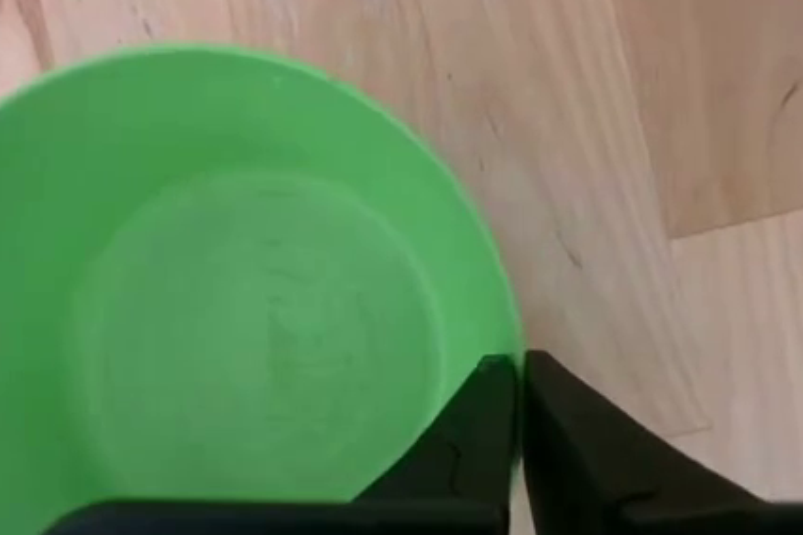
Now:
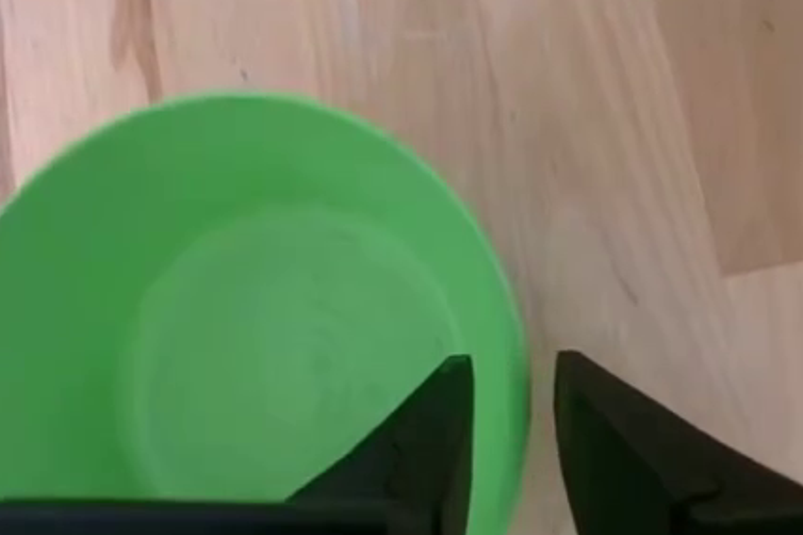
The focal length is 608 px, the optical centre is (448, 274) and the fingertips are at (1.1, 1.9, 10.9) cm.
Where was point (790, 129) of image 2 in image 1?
[737, 82]
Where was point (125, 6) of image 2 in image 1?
out of view
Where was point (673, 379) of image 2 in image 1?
[618, 346]
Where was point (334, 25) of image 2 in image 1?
out of view
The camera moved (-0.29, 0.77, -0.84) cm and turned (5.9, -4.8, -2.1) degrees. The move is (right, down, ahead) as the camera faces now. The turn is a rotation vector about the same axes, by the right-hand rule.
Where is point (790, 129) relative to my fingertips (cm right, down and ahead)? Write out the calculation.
Same point in image 1: (737, 82)
Lens distortion: small
Corrected for the turn = (737, 82) rotated by (-5.9, 4.8, 2.1) degrees = (799, 154)
Disparity in y = 154 - 129 = 25 px
Pixels from centre = 154 - 274 = -120 px
Depth = (focal length * move down - pixels from centre * move ahead) / disparity = (608 * 0.77 - (-120) * (-0.84)) / 25 = (468.16 - 100.8) / 25 = 367.36 / 25 = 14.7 cm
Right of the camera ≈ 8.4 cm
Down from the camera ≈ -3.6 cm
From the fingertips = (right, down, depth) - fingertips = (8.4, -3.6, 14.7) - (1.1, 1.9, 10.9) = (7.3, -5.5, 3.8) cm
Between the fingers? no
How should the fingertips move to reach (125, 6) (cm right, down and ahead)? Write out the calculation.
Same point in image 1: out of view, so can't triangulate
Depth by eye ≈ 17.5 cm
Right of the camera = (x - centre x) * depth / focal length = (125 - 448) * 17.5 / 608 = -9.3 cm
Down from the camera = (y - centre y) * depth / focal length = (6 - 274) * 17.5 / 608 = -7.7 cm
From the fingertips = (right, down, depth) - fingertips = (-9.3, -7.7, 17.5) - (1.1, 1.9, 10.9) = (-10.4, -9.6, 6.6) cm
Between the fingers? no
